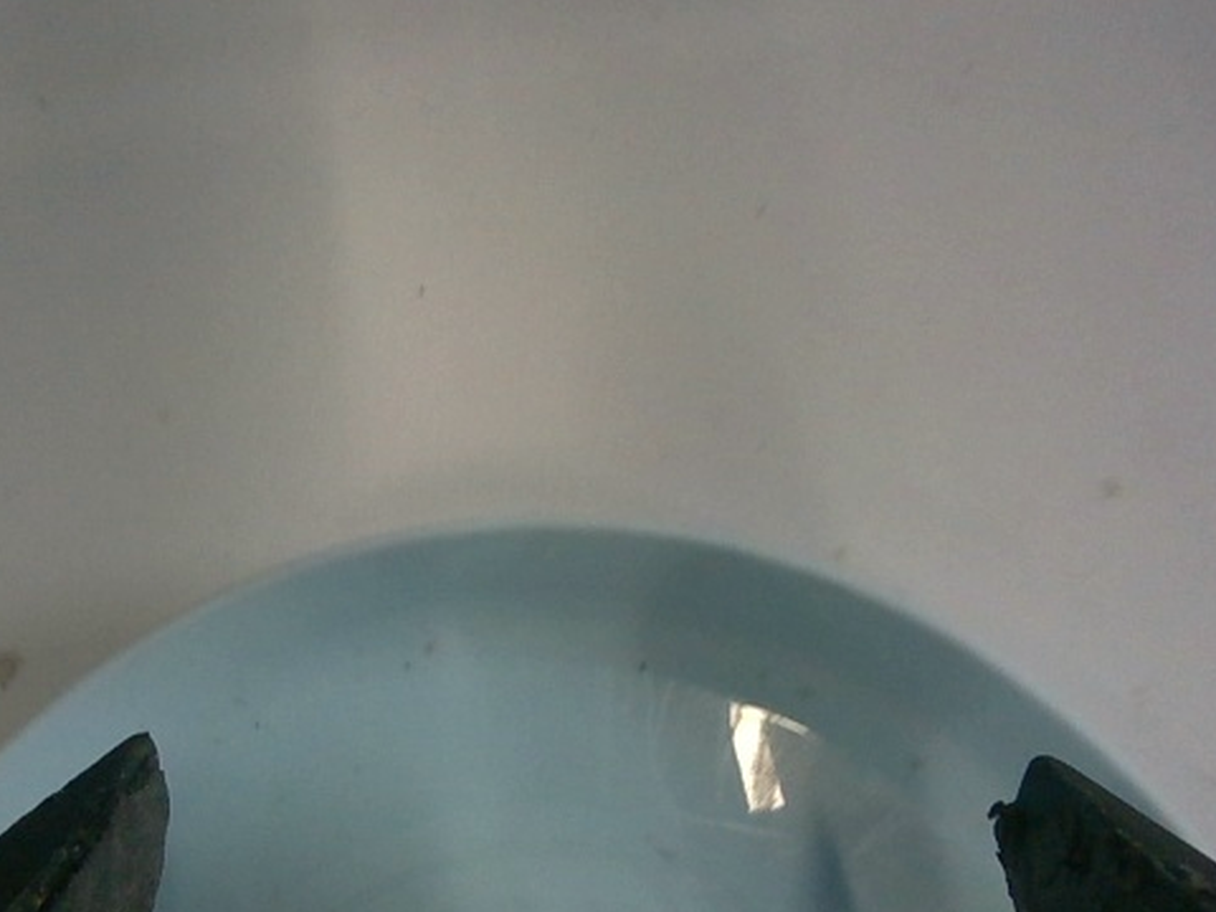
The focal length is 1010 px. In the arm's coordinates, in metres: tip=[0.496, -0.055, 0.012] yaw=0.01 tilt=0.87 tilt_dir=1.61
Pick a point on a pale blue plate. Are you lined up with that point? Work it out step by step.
Pale blue plate: at (497, 799)
Going straight down, the gripper lands at: (564, 804)
Error right in the image: about -0.009 m
Error up in the image: about 0.001 m
Image right, in the arm's axes = (cos(yaw), sin(yaw)) = (cos(0.01), sin(0.01)) = (1.000, 0.010)
Image up, in the arm's axes = (-sin(yaw), cos(yaw)) = (-0.010, 1.000)
Move = error right * image right + error up * image up = -0.009 * (1.000, 0.010) + 0.001 * (-0.010, 1.000) = (-0.009, 0.001) m
Target = tip + move = (0.496, -0.055) + (-0.009, 0.001) = (0.487, -0.054) m
Length of the move = sqrt((-0.009)^2 + 0.001^2) = 0.009 m
Lined up (within 0.02 m)? 0.009 < 0.02, so yes
